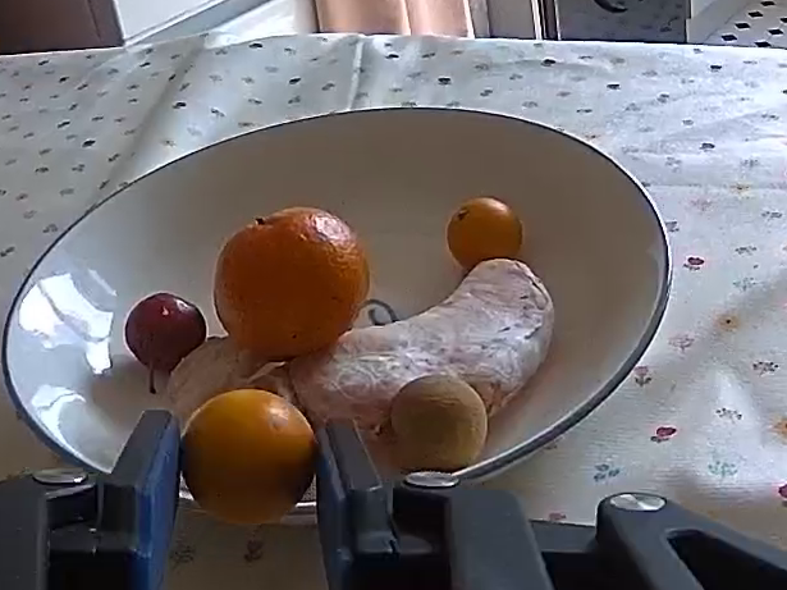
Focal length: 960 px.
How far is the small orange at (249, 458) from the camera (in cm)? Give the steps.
Physical span ≈ 1.9 cm
Edge pixels: (249, 388), (249, 524)
Apparent span = 524 - 388 = 136 px
Depth = focal length · physical span / apparent span = 960 · 1.9 / 136 = 13.4 cm
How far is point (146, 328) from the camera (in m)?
0.304
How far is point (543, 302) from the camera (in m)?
0.274
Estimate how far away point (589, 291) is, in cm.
27.3
